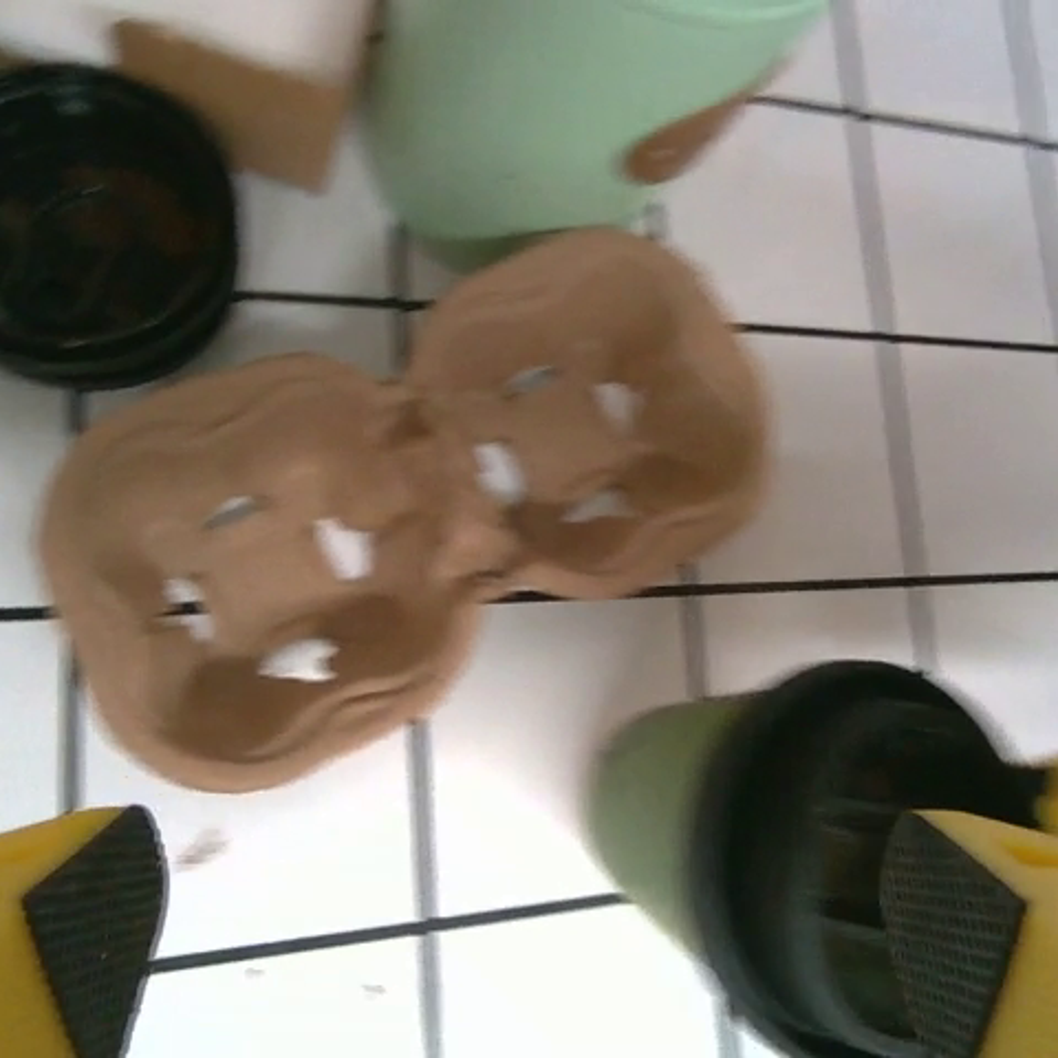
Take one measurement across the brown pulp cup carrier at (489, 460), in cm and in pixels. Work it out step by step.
Physical size ≈ 20.7 cm
Edge pixels: (79, 654), (737, 343)
Apparent size = √((737 - 79)² + (654 - 343)²) = 728 px
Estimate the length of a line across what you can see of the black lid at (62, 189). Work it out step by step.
Physical size ≈ 9.0 cm
Edge pixels: (62, 67), (62, 384)
Apparent size = 384 - 67 = 317 px
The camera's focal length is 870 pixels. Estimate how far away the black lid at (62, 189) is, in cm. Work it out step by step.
Depth = focal length × physical size / apparent size = 870 × 9.0 / 317 = 24.7 cm
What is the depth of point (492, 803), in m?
0.278
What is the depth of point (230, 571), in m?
0.261
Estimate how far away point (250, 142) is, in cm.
26.6
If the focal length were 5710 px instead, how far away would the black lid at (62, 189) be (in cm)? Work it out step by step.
Depth = focal length × physical size / apparent size = 5710 × 9.0 / 317 = 162.1 cm
